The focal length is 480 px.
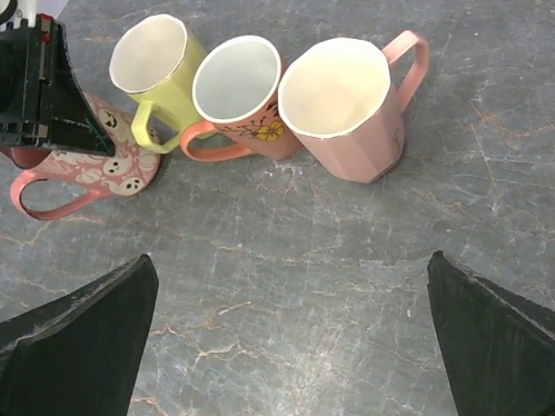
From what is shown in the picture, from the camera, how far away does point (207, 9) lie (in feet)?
1.938

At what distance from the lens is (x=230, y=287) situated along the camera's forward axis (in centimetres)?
44.8

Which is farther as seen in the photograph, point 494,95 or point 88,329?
point 494,95

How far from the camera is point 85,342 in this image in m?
0.100

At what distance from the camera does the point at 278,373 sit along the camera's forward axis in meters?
0.402

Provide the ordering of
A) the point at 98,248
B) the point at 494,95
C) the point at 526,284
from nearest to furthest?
the point at 526,284
the point at 494,95
the point at 98,248

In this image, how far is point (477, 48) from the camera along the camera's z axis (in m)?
0.428

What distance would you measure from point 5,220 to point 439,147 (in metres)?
0.521

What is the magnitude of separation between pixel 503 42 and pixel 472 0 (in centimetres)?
5.8

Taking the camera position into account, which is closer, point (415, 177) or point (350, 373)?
point (350, 373)

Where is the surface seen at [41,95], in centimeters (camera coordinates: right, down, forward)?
(-17.9, -8.6, 37.2)

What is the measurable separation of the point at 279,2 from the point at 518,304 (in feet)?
1.692

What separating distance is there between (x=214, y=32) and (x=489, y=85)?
1.053ft

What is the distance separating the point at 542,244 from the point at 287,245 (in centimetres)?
20.8

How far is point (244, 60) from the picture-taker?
0.419m

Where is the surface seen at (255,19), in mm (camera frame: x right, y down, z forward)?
(-25, -215, 552)

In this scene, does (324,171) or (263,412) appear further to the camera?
(324,171)

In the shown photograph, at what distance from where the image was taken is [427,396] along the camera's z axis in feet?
1.149

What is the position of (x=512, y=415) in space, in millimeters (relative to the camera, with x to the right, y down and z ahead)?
(45, 40, 89)

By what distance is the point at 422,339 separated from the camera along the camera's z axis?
1.197 ft

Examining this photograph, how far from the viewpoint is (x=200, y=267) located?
46.8 cm

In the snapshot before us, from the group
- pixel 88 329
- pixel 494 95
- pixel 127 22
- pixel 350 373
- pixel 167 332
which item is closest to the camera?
pixel 88 329

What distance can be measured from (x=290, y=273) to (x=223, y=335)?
8.4cm
